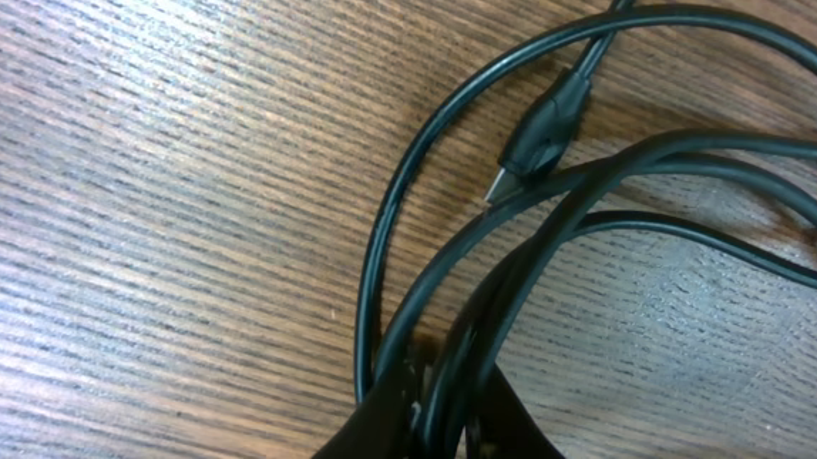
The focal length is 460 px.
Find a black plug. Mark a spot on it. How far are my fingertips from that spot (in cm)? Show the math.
Where the fingertips would meet: pixel (444, 367), depth ≈ 9.5 cm
Black plug: pixel (538, 143), depth ≈ 8.7 cm
Ahead = object depth - fingertip depth = 8.7 - 9.5 = -0.8 cm
Right of the fingertips ≈ 1.8 cm
Down from the fingertips ≈ -4.5 cm
Straight-line distance = √(ahead² + right² + down²) = √((-0.8)² + 1.8² + (-4.5)²) = 4.9 cm
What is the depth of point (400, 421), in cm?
6.4
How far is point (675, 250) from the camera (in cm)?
10.1
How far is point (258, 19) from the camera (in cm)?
7.9
